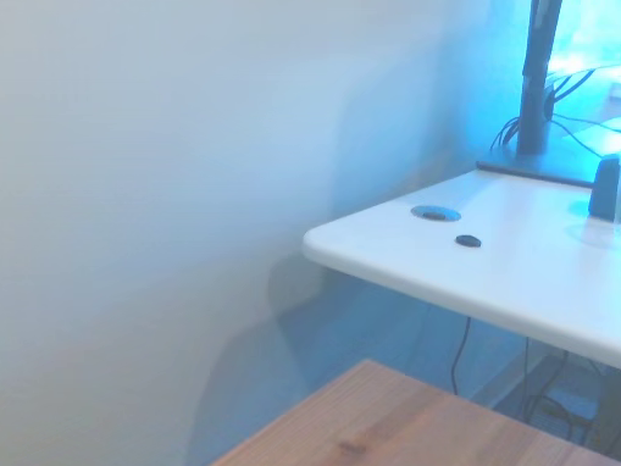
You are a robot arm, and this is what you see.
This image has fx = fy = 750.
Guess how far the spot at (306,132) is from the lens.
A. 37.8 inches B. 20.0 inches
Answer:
A.
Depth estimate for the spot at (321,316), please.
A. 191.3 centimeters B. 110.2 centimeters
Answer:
B.
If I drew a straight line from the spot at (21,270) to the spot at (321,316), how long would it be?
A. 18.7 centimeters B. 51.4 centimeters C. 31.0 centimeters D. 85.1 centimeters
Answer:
B.
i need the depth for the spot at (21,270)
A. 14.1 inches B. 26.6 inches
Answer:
B.
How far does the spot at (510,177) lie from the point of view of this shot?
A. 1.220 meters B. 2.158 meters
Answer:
A.
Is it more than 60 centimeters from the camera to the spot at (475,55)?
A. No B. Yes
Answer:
B.
